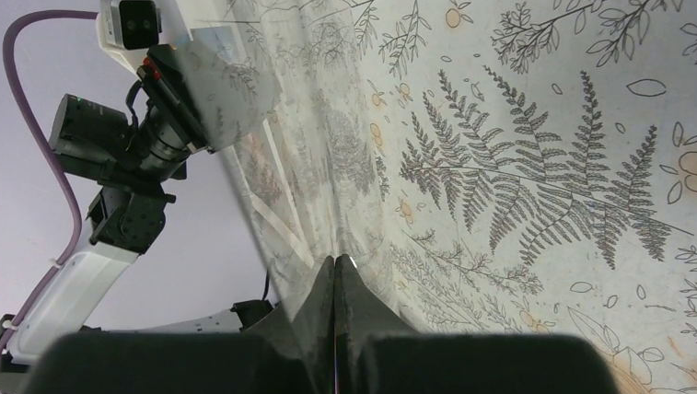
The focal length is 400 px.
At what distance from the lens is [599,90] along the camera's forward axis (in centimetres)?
13.7

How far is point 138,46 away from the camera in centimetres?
36.0

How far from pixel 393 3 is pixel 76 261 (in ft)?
1.389

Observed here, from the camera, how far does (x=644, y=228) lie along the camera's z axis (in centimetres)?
14.2

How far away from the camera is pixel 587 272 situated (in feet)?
0.561

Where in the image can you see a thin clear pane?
(248, 95)

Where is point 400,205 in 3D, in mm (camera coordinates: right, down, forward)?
(37, 7, 292)

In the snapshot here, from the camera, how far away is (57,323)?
43.8 cm

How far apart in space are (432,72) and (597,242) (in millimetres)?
108

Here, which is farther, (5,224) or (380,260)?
(5,224)

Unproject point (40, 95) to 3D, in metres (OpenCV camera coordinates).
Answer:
(-0.515, -0.170, 0.647)

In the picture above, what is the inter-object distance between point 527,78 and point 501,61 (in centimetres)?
1.4

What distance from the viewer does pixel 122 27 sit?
0.347 meters

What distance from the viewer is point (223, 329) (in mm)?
638

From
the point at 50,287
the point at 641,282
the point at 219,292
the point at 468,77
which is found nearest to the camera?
the point at 641,282

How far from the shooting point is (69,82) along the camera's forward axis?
0.662 metres

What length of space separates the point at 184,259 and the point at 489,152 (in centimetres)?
84.4

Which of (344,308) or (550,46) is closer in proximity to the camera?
(344,308)
